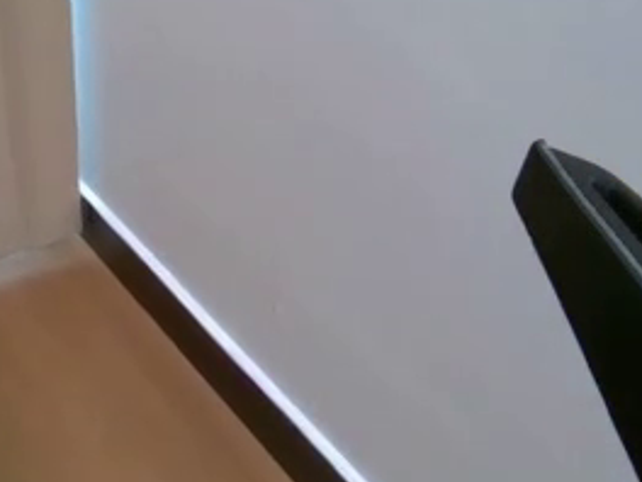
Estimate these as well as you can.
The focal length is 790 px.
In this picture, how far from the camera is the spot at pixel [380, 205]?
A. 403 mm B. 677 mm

B. 677 mm

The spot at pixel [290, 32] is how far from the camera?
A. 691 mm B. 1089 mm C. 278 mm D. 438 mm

A. 691 mm

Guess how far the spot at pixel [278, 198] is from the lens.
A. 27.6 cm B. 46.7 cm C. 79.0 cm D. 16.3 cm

C. 79.0 cm

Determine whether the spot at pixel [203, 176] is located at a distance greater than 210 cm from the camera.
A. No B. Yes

A. No

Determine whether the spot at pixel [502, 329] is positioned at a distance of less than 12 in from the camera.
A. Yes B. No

B. No

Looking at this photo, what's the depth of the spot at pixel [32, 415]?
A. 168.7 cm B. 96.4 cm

B. 96.4 cm

